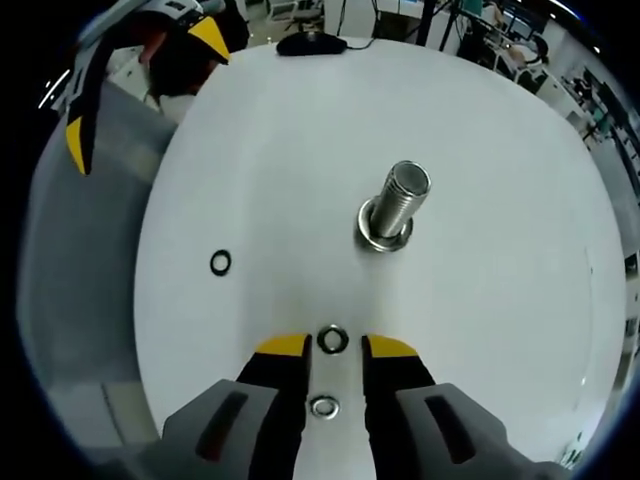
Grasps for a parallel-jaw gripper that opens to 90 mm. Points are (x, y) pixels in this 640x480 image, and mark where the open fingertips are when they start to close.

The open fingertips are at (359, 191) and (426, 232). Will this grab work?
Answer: Yes

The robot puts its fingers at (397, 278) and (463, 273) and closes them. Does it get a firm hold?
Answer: No

